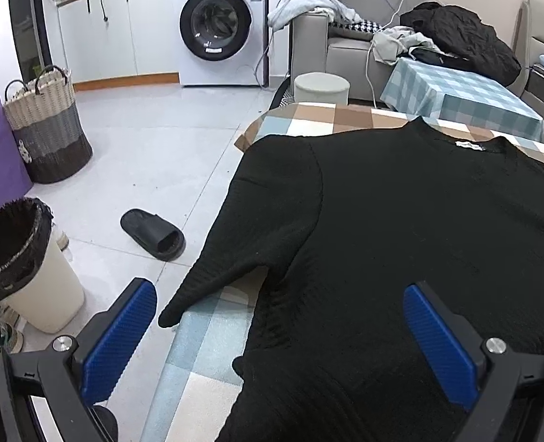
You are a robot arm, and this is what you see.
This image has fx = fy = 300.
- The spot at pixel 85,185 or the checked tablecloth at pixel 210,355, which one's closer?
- The checked tablecloth at pixel 210,355
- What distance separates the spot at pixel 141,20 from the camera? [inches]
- About 63.8 in
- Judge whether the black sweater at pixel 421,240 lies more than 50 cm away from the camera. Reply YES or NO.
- NO
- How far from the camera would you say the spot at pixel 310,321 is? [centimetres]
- About 21.8 cm
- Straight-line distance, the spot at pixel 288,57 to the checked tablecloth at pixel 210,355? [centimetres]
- About 184.0 cm
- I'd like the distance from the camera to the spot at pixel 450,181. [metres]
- About 0.340 m
